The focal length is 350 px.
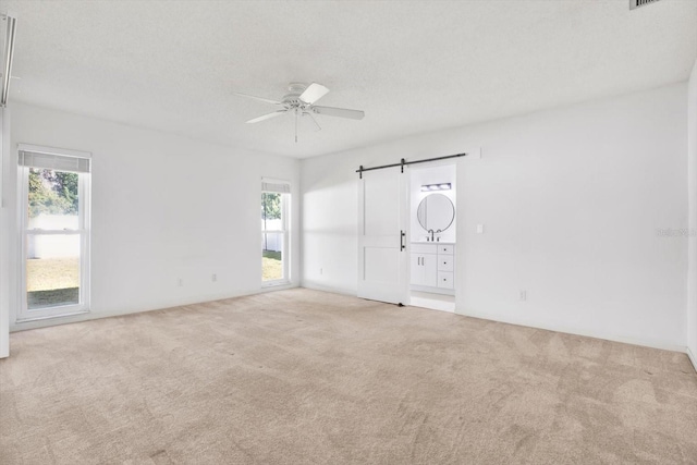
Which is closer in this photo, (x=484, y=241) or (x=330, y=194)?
(x=484, y=241)

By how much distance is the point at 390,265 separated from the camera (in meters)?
5.88

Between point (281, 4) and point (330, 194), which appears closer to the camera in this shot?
point (281, 4)

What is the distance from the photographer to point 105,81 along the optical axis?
3445mm

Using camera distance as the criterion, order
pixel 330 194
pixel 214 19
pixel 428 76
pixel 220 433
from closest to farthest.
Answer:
1. pixel 220 433
2. pixel 214 19
3. pixel 428 76
4. pixel 330 194

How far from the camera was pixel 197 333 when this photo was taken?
4051 millimetres

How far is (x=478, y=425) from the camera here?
84.7 inches

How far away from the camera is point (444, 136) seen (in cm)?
518

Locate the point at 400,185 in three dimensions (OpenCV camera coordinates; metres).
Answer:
(0.85, -0.77, 5.71)

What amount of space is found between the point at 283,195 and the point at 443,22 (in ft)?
17.2

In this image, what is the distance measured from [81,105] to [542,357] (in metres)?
5.80

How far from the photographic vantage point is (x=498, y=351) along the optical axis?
346cm

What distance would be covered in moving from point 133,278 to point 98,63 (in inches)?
119

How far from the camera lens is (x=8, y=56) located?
8.04 feet

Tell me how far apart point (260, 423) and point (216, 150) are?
492cm

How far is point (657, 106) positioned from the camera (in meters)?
3.59

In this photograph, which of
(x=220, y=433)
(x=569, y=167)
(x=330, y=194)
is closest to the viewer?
(x=220, y=433)

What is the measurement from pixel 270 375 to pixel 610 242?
3821 millimetres

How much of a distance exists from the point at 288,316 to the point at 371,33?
12.0 ft

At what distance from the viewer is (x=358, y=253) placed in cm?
632

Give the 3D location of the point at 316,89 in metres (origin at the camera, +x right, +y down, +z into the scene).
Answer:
(-0.28, -1.23, 2.98)

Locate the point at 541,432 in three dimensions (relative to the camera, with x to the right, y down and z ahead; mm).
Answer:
(1159, 1202, 2074)

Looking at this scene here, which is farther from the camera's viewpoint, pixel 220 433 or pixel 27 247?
pixel 27 247
